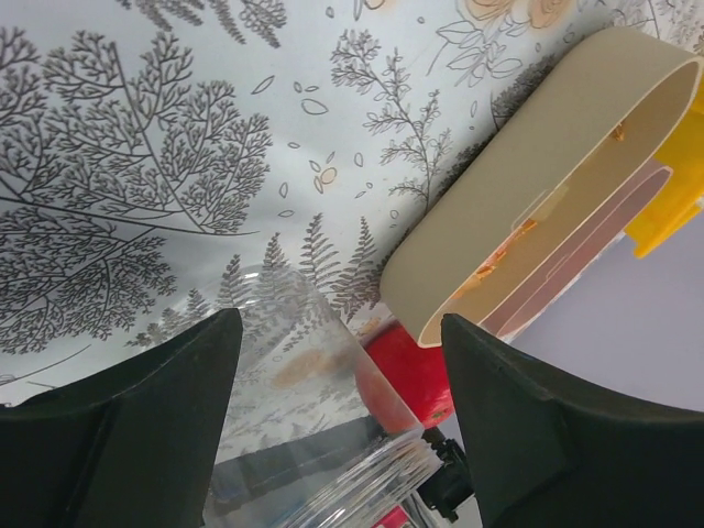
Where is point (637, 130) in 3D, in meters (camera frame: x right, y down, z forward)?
(0.173, -0.081, 0.250)

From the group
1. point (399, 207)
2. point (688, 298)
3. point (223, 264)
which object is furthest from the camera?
point (688, 298)

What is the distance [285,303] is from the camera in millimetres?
195

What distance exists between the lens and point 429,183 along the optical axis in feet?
0.695

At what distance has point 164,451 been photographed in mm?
88

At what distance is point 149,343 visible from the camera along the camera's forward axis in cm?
17.1

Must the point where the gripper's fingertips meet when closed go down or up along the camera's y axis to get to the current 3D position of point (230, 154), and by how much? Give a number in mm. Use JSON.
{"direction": "up", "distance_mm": 52}

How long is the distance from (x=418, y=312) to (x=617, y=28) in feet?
0.524

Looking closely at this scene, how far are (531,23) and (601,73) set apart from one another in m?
0.039

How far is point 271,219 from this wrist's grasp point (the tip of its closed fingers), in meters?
0.046

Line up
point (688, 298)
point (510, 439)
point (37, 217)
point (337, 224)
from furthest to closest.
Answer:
point (688, 298) → point (337, 224) → point (37, 217) → point (510, 439)

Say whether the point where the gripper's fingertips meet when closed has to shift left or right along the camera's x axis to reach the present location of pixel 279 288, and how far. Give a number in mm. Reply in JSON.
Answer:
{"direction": "left", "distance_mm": 27}

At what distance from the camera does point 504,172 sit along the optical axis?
20.1 centimetres

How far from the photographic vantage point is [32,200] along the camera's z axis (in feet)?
0.343

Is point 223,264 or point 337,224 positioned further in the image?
point 337,224

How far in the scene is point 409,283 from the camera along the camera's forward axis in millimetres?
225

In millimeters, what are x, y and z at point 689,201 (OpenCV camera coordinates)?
(316, -61, 389)

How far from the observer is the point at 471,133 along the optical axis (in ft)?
0.664

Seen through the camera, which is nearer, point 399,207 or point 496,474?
point 496,474

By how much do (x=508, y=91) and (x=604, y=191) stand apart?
112 mm

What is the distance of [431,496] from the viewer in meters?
0.584

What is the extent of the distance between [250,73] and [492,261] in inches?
8.16

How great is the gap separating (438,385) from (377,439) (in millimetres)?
139

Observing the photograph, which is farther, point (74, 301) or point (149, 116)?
point (74, 301)

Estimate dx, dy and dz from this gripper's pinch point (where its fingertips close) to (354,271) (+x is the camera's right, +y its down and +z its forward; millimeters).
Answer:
(7, -16, 82)

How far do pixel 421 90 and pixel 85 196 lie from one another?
0.118 metres

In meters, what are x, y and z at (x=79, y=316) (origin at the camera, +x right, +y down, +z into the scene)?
(-0.086, 0.016, 0.140)
